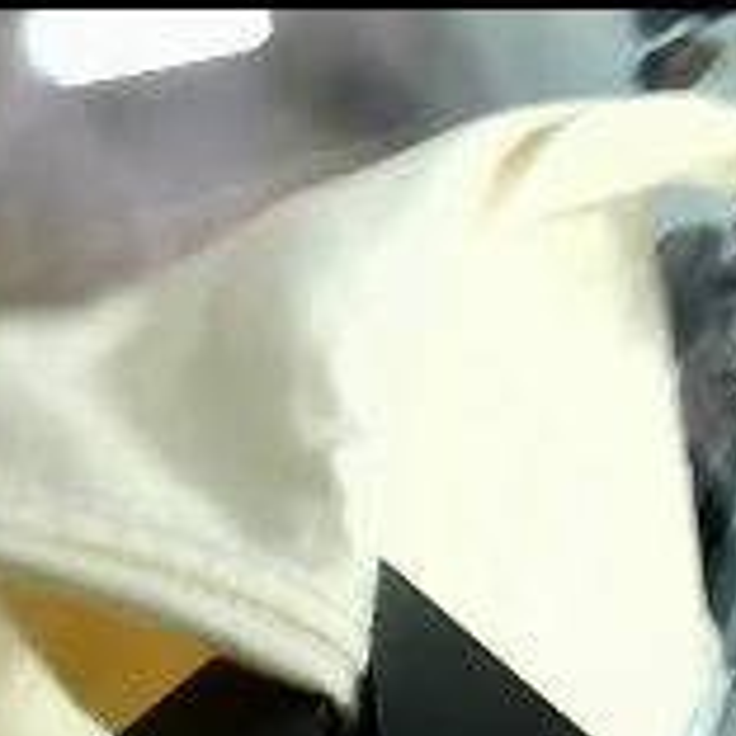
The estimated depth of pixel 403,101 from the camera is 0.467 m.
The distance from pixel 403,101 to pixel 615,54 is 0.287 m.
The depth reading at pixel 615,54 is 0.706 m.
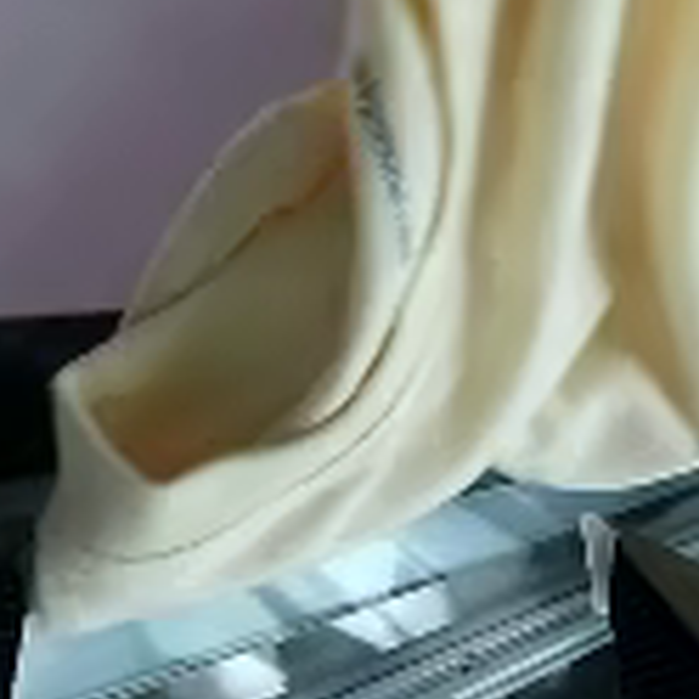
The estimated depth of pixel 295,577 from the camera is 0.391 m.
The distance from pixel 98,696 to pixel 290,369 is 0.115 m.
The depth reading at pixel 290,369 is 0.294 m.
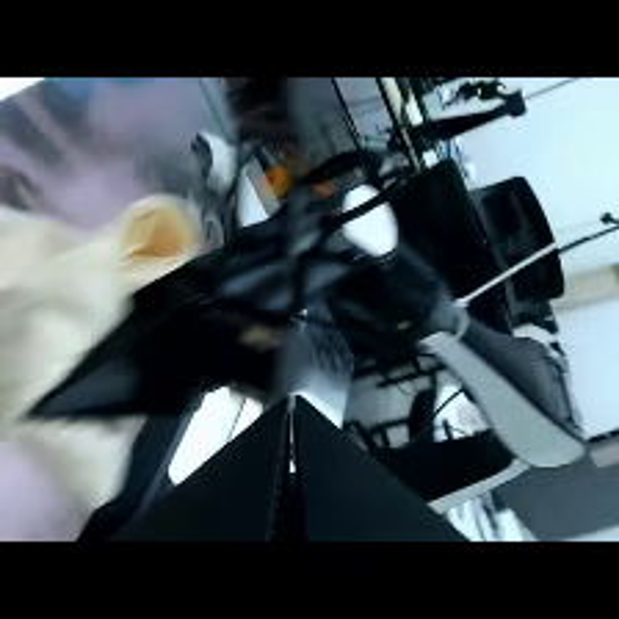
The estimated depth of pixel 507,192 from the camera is 1.615 m.
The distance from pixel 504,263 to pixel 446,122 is 1.000 m.
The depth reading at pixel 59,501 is 0.564 m.
